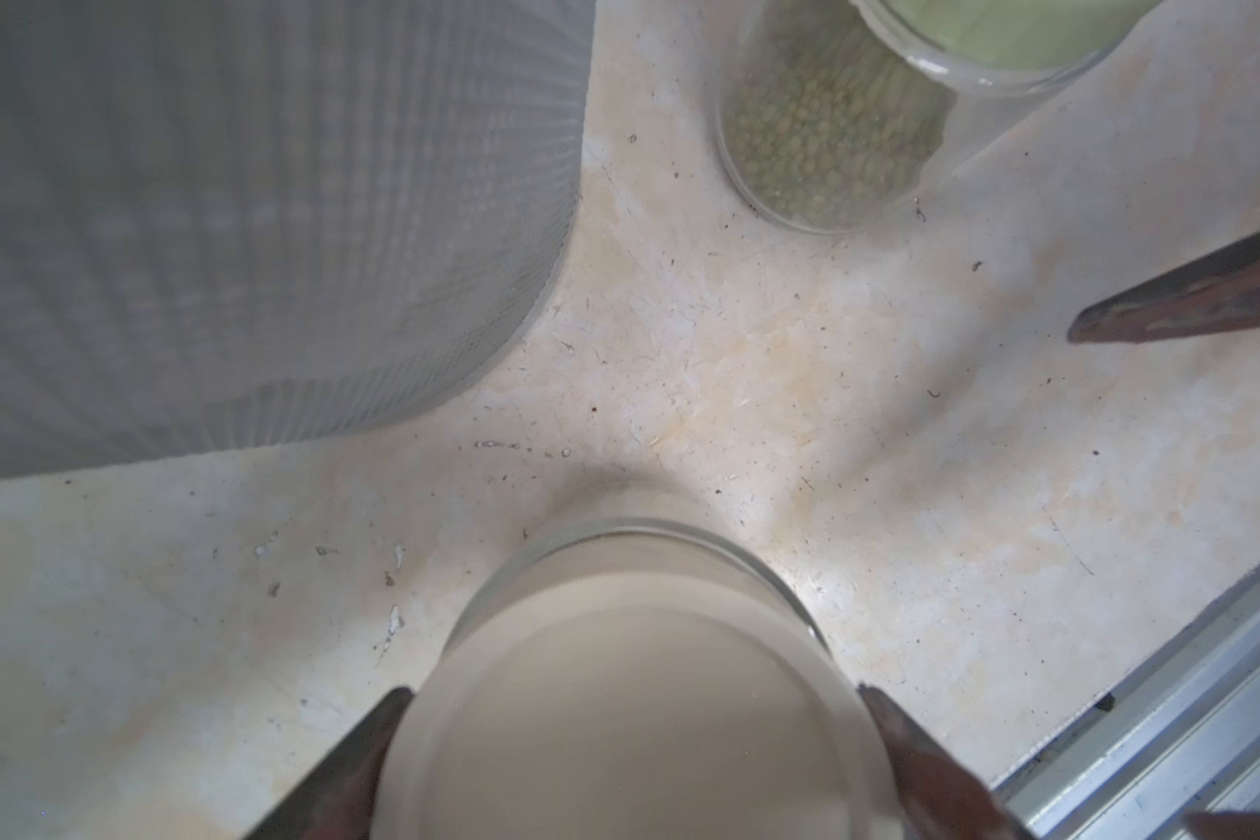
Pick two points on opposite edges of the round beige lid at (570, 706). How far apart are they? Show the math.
True span ~ 6.9 cm
Edges: (410, 706), (863, 706)
Span in pixels = 863 - 410 = 453 px
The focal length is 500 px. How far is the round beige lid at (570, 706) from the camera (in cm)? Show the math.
Depth = focal length * true span / span in pixels = 500 * 6.9 / 453 = 7.6 cm
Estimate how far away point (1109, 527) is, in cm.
20.6
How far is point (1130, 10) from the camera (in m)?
0.088
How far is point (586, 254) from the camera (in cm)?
18.5
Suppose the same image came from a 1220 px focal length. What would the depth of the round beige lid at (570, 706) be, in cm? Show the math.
Depth = focal length * true span / span in pixels = 1220 * 6.9 / 453 = 18.6 cm
